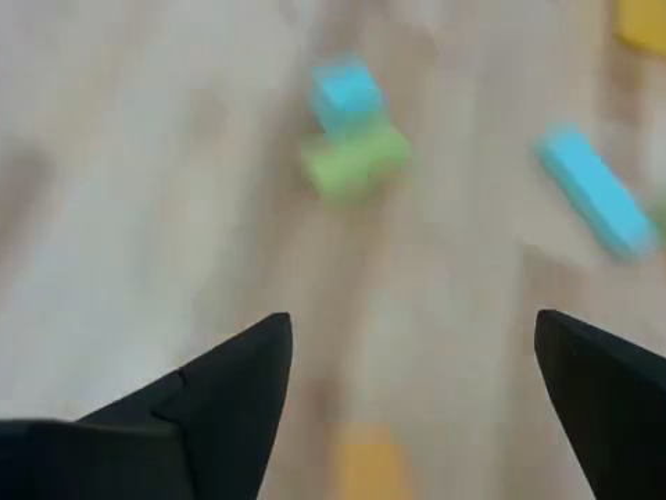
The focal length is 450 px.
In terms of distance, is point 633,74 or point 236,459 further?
point 633,74

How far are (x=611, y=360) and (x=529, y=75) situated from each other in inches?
12.06

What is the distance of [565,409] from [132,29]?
0.313 m

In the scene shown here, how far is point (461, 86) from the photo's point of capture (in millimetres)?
310

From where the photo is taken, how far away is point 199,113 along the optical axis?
0.904ft

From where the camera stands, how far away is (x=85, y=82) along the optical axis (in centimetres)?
27.2

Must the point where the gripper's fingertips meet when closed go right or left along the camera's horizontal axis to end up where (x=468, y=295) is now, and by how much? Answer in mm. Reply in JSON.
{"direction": "right", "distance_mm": 60}

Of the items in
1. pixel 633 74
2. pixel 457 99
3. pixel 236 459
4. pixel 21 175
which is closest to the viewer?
pixel 236 459

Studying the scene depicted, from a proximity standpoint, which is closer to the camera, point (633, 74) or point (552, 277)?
point (552, 277)

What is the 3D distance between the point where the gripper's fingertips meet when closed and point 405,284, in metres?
0.149

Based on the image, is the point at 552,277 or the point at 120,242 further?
the point at 552,277

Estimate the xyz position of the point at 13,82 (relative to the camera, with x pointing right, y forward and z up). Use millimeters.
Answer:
(-178, 266, 93)

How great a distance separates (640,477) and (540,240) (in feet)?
0.756

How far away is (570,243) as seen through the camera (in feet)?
0.914

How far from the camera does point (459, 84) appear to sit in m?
0.311

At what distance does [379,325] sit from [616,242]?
6.50 inches

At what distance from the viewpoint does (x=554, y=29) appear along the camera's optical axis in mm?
343

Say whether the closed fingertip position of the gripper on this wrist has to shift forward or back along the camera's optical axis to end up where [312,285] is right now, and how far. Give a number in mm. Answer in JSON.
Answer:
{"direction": "forward", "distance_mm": 141}

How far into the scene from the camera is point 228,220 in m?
0.255

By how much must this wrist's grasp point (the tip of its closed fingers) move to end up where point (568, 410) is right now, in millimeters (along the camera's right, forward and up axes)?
(28, -21, -13)

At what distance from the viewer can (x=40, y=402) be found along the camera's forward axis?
0.702 ft

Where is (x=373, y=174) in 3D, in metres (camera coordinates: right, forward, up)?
(0.026, 0.273, 0.046)

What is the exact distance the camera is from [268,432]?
91mm

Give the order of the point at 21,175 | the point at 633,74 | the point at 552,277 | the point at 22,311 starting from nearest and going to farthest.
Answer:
the point at 22,311 → the point at 21,175 → the point at 552,277 → the point at 633,74

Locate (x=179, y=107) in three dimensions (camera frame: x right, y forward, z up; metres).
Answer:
(-0.090, 0.275, 0.084)

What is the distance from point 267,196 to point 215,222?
3.2cm

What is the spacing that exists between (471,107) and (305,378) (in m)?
0.211
